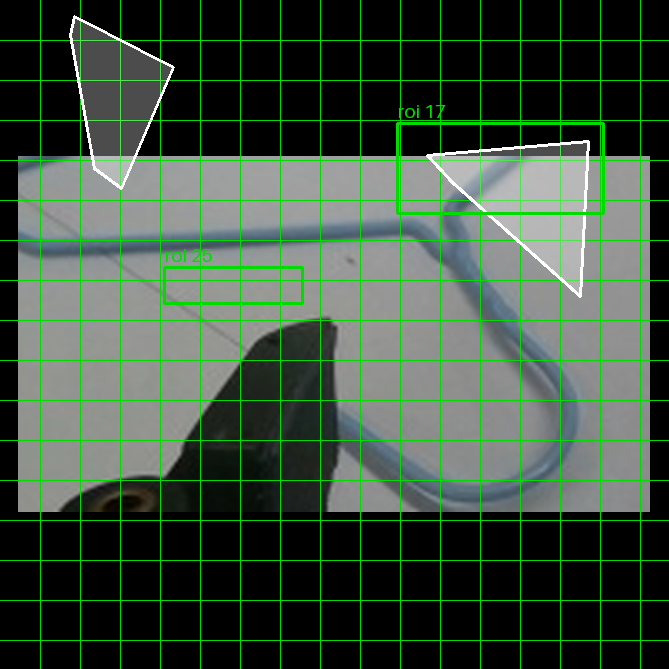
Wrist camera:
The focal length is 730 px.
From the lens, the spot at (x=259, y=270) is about 233mm away.
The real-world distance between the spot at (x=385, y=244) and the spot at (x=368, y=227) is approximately 8mm.
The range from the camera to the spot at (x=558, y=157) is 238mm.
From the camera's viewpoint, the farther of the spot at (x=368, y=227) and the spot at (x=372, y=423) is the spot at (x=368, y=227).
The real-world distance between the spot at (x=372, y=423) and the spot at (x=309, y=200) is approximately 90mm.
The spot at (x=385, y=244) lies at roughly 229mm from the camera.
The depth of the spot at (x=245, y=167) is 265mm.
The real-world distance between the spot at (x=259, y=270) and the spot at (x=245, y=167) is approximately 51mm.
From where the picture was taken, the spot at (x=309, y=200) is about 248mm away.
